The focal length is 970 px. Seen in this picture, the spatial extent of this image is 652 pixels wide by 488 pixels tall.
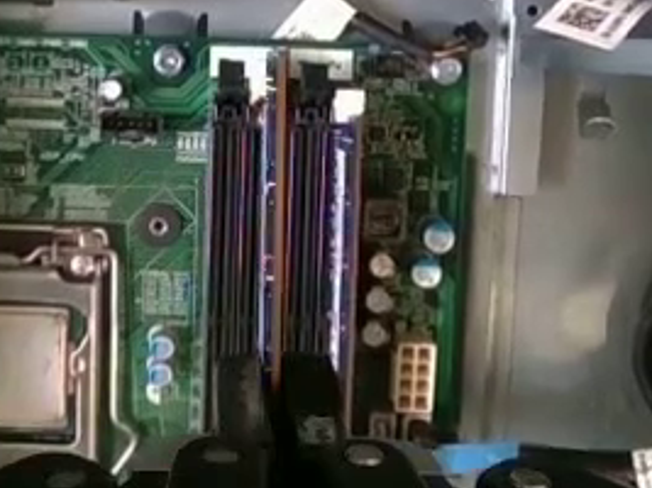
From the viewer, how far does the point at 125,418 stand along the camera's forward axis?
26.2cm

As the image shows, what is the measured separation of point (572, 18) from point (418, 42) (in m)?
0.098

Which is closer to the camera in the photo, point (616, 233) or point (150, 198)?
point (150, 198)

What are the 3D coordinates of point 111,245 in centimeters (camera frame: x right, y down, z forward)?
(-5.7, 0.0, 25.3)

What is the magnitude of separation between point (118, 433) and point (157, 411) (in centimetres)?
1.2

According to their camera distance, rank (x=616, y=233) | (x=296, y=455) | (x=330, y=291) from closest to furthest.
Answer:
(x=296, y=455), (x=330, y=291), (x=616, y=233)

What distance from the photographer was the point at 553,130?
0.917 ft

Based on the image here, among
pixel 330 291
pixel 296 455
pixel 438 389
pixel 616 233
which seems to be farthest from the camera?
pixel 616 233

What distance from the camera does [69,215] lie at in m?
0.249

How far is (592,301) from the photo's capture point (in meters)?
0.293

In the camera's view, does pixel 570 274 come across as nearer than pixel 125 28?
No

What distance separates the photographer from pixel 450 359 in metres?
0.271

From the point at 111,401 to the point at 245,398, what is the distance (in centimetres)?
11.8

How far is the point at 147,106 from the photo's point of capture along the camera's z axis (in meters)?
0.247

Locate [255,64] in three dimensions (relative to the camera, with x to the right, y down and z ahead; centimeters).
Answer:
(-1.8, -4.6, 24.5)

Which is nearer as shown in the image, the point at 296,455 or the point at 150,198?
the point at 296,455

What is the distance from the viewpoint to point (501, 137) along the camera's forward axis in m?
0.269

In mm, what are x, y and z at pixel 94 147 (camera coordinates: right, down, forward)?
(-61, -25, 247)

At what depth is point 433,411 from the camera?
26.7 centimetres

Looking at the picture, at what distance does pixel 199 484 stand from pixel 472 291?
176 millimetres

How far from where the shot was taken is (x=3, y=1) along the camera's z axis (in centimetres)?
24.0

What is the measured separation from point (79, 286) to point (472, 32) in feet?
0.400

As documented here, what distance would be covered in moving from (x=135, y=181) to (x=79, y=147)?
0.017 metres
